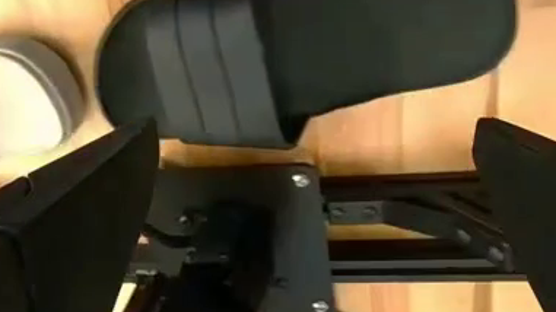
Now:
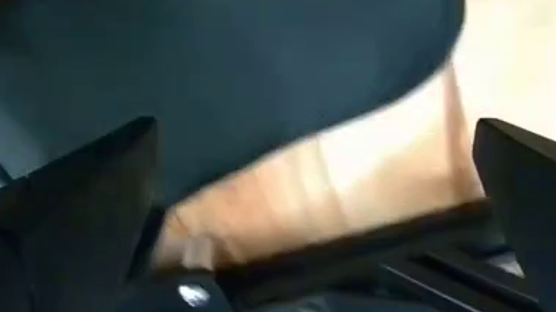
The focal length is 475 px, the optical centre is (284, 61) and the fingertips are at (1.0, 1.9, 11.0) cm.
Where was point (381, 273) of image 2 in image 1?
[424, 196]
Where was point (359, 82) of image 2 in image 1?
[442, 63]
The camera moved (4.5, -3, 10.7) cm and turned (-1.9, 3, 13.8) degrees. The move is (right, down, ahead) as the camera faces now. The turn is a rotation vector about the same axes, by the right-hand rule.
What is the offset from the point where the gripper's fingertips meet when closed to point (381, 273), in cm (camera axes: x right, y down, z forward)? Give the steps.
Same point in image 1: (424, 196)
Lens distortion: small
Without the rotation = (424, 196) rotated by (1.9, -3, -13.8) degrees = (422, 144)
Shift in y = 144 - 273 = -129 px
Pixels from centre = 144 - 61 = 83 px
Depth = (focal length * move down - pixels from centre * move ahead) / shift = (475 * (-3) - 83 * 10.7) / (-129) = (-1425 - 888.1) / (-129) = -2313.1 / (-129) = 17.9 cm
Right of the camera = (x - centre x) * depth / focal length = (381 - 284) * 17.9 / 475 = 3.7 cm
Down from the camera = (y - centre y) * depth / focal length = (273 - 61) * 17.9 / 475 = 8.0 cm
From the fingertips = (right, down, depth) - fingertips = (3.7, 8.0, 17.9) - (1.0, 1.9, 11.0) = (2.7, 6.1, 6.9) cm
If I closed now, would that point be between the fingertips? no
